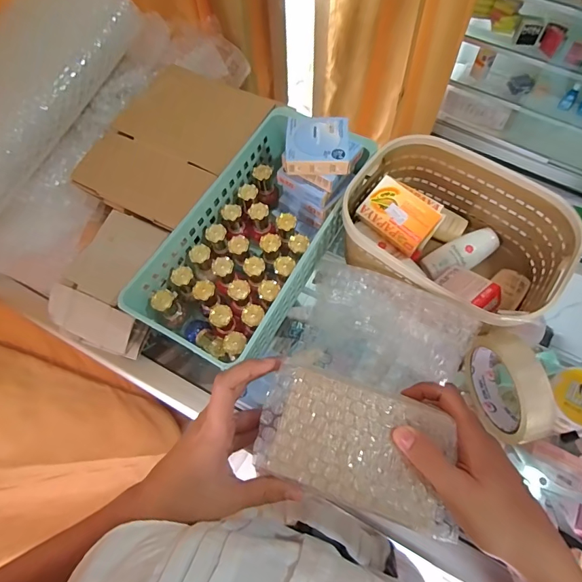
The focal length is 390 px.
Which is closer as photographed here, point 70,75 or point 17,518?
point 70,75

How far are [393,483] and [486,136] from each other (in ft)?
6.003

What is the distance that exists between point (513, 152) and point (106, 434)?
6.080 feet

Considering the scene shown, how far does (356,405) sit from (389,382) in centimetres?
10.8

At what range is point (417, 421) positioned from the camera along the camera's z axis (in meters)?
0.311

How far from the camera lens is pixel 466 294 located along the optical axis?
39.8 centimetres

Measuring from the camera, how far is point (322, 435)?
307 millimetres

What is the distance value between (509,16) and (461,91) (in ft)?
1.016

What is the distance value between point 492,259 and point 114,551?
448 millimetres

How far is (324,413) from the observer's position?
313 mm

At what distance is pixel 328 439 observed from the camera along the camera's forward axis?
30.6 centimetres

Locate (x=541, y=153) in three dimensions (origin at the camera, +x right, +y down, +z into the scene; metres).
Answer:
(1.075, -0.589, 1.640)

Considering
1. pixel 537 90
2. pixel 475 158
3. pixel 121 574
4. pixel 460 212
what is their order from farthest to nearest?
pixel 537 90, pixel 460 212, pixel 475 158, pixel 121 574

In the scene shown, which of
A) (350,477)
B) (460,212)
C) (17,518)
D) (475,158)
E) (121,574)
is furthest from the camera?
(17,518)

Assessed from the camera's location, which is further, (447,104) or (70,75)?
(447,104)

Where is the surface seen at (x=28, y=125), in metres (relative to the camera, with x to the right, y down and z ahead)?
(-0.290, -0.183, 0.445)

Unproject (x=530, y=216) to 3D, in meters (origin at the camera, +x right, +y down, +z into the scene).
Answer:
(0.257, -0.079, 0.410)

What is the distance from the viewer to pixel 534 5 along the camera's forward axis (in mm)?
1330

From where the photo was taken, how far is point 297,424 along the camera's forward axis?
31.1 cm

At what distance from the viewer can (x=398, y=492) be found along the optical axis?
0.957ft

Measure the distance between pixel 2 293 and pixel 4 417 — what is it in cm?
23.3

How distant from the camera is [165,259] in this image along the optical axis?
41.0 centimetres

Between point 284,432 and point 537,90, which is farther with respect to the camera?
point 537,90
